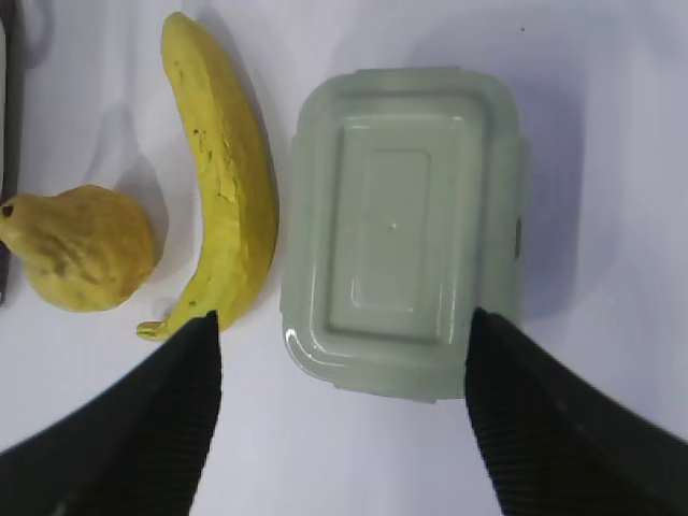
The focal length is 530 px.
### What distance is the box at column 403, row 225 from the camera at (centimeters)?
Roughly 23.0 centimeters.

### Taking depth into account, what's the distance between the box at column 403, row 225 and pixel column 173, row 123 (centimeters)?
Roughly 18.1 centimeters.

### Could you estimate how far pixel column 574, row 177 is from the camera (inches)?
Roughly 10.4 inches.

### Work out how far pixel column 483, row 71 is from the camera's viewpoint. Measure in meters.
Roughly 0.278 meters.

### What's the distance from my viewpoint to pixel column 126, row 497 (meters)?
Roughly 0.072 meters.

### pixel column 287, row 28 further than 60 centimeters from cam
No.

